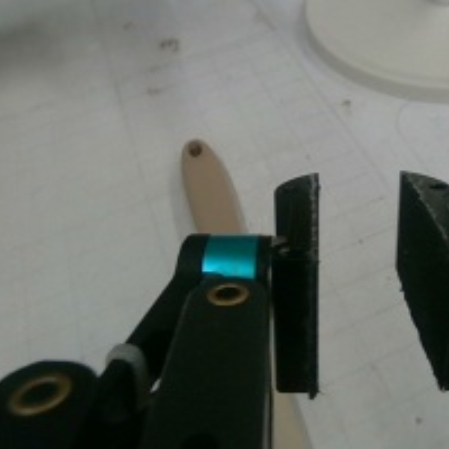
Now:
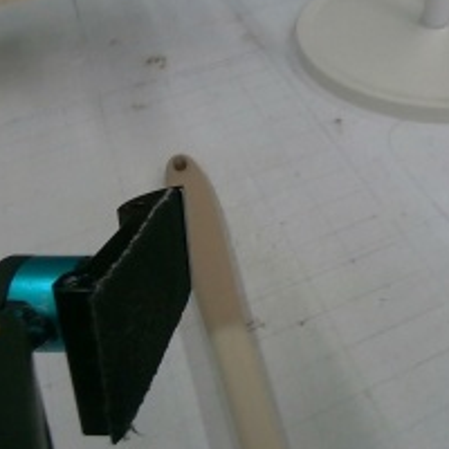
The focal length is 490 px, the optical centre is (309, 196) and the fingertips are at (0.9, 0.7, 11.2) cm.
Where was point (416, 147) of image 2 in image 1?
[423, 128]
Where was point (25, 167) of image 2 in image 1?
[50, 153]
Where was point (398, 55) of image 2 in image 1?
[406, 34]
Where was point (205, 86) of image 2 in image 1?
[217, 69]
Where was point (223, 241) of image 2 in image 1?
[236, 222]
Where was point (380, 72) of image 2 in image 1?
[388, 53]
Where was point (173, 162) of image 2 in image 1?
[189, 148]
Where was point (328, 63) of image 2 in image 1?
[337, 44]
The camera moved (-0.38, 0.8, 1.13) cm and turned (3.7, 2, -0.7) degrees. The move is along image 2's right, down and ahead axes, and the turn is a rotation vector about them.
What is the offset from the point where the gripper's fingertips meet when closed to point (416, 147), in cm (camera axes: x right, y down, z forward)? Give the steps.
Match in image 1: (423, 128)
Lens distortion: small
Without the rotation = (423, 128) rotated by (-3.7, -2, 0.7) degrees = (405, 162)
Disparity in y = 162 - 147 = 15 px
Pixels from centre = 162 - 196 = -34 px
Depth = (focal length * move down - pixels from centre * move ahead) / disparity = (490 * 0.8 - (-34) * 1.13) / 15 = (392 - (-38.42)) / 15 = 430.42 / 15 = 28.7 cm
Right of the camera = (x - centre x) * depth / focal length = (416 - 309) * 28.7 / 490 = 6.3 cm
Down from the camera = (y - centre y) * depth / focal length = (147 - 196) * 28.7 / 490 = -2.9 cm
From the fingertips = (right, down, depth) - fingertips = (6.3, -2.9, 28.7) - (0.9, 0.7, 11.2) = (5.4, -3.6, 17.5) cm
If I closed now, would that point be between the fingertips? no
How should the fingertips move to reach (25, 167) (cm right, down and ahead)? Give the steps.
Match in image 1: (50, 153)
Lens distortion: small
Without the rotation = (50, 153) rotated by (-3.7, -2, 0.7) degrees = (29, 181)
Disparity in y = 181 - 167 = 14 px
Pixels from centre = 181 - 196 = -15 px
Depth = (focal length * move down - pixels from centre * move ahead) / disparity = (490 * 0.8 - (-15) * 1.13) / 14 = (392 - (-16.95)) / 14 = 408.95 / 14 = 29.2 cm
Right of the camera = (x - centre x) * depth / focal length = (25 - 309) * 29.2 / 490 = -16.9 cm
Down from the camera = (y - centre y) * depth / focal length = (167 - 196) * 29.2 / 490 = -1.7 cm
From the fingertips = (right, down, depth) - fingertips = (-16.9, -1.7, 29.2) - (0.9, 0.7, 11.2) = (-17.8, -2.4, 18.0) cm
If I closed now, would that point be between the fingertips? no
